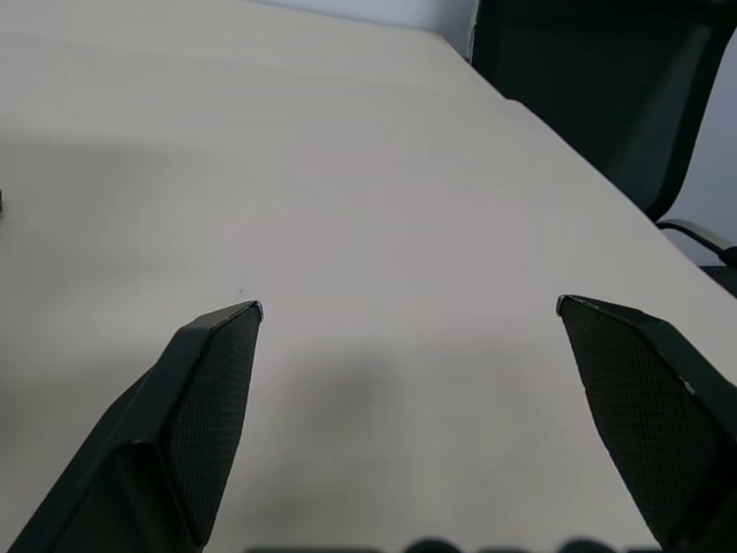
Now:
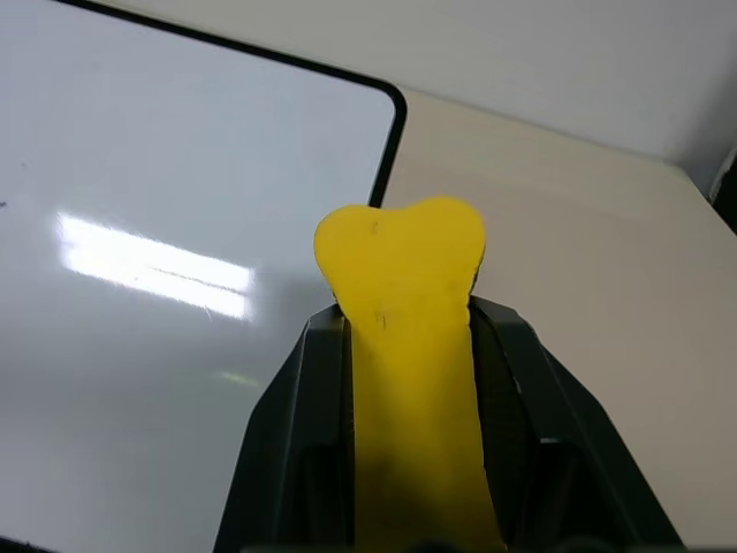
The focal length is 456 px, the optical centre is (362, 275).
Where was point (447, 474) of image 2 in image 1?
moved
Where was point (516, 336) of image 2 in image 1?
on the gripper
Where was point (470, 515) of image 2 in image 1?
moved
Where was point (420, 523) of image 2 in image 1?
moved
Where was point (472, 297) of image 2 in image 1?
on the gripper
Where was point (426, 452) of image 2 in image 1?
moved
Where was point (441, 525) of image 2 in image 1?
moved
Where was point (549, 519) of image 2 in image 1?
on the gripper
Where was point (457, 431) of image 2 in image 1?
moved
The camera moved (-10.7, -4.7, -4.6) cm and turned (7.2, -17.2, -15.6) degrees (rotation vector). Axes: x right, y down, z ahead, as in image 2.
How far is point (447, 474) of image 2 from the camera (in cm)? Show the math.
In image 1: it moved, so can't triangulate
Estimated depth ≈ 8.2 cm
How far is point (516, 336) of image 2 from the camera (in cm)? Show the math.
In image 1: it moves with the camera, so can't triangulate
Estimated depth ≈ 8.1 cm
